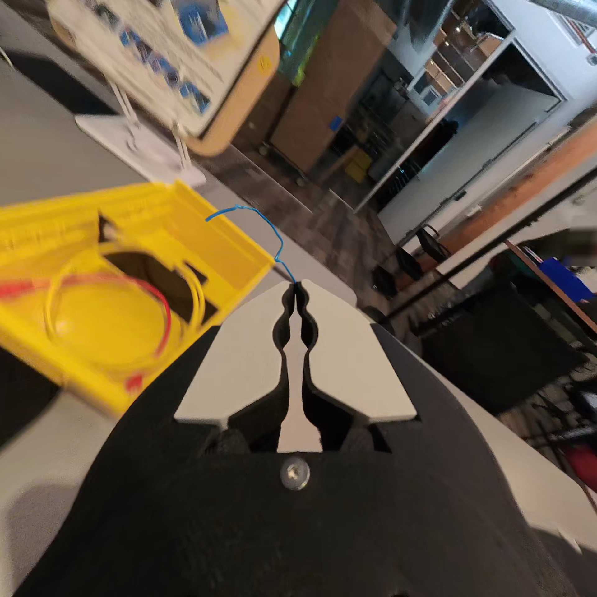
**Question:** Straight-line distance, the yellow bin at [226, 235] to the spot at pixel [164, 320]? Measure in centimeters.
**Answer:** 17.4

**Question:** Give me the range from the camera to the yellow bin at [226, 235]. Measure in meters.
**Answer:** 0.438

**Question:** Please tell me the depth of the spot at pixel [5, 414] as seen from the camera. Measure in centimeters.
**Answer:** 21.5

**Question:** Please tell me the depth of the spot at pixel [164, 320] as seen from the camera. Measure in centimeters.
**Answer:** 36.3

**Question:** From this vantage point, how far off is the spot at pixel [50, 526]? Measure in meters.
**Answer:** 0.206

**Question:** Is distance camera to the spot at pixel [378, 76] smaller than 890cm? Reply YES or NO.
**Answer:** YES.

